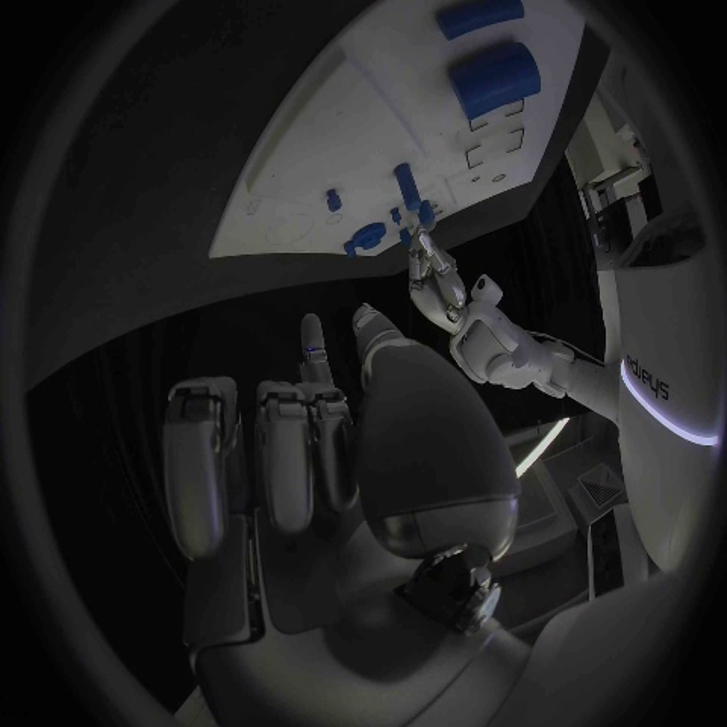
Question: Distance from camera to point (x=258, y=244): does it exceed 11 centimetres?
Answer: yep

Question: How far away does point (x=382, y=217) sit from the point where this was shot? Tell me briefly.
Answer: Roughly 29.5 centimetres.

Question: Please give distance of point (x=382, y=217) from point (x=465, y=162). Tell me briefly.
Answer: The distance is about 14.5 centimetres.

Question: For point (x=396, y=147) and point (x=533, y=397), whose distance to the camera is larger? Tell me briefly.
Answer: Point (x=533, y=397) is the farther one.

